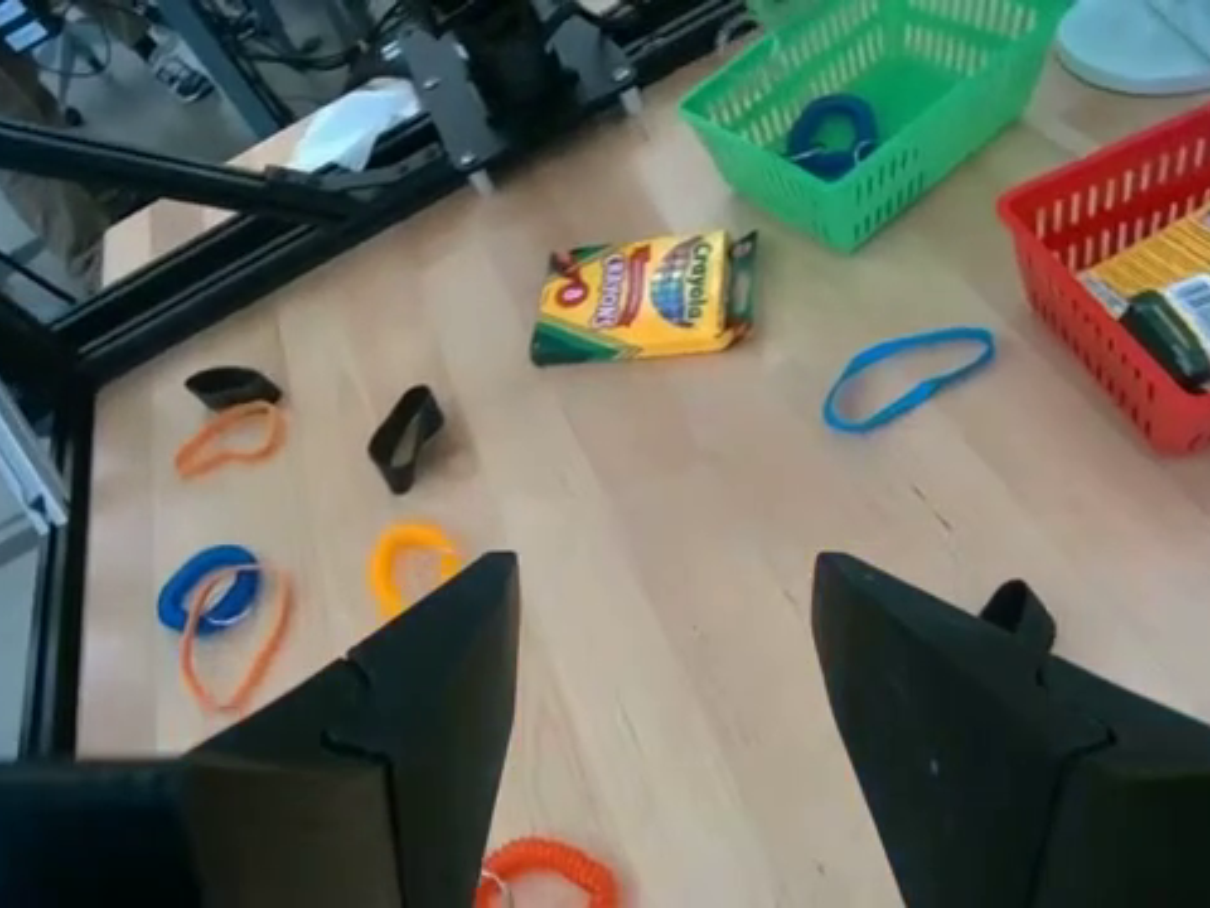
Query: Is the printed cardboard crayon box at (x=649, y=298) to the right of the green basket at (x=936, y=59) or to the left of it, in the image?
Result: left
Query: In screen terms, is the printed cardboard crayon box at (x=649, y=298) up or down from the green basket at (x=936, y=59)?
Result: down
